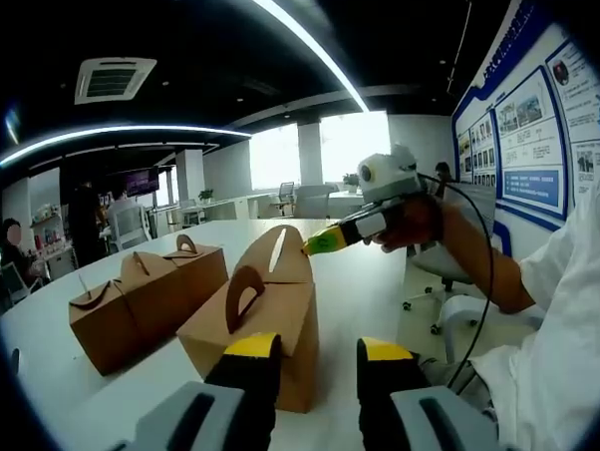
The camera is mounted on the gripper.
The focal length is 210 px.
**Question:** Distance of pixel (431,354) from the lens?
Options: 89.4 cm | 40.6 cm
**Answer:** 89.4 cm

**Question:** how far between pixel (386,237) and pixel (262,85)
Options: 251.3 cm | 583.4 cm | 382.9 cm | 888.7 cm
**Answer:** 382.9 cm

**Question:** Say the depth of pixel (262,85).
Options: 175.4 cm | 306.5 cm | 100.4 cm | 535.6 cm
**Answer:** 306.5 cm

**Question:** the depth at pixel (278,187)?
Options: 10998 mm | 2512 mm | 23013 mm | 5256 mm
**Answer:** 5256 mm

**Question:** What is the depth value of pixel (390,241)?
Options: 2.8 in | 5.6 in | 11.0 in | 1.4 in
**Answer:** 11.0 in

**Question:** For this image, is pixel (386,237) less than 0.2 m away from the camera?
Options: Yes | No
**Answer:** No

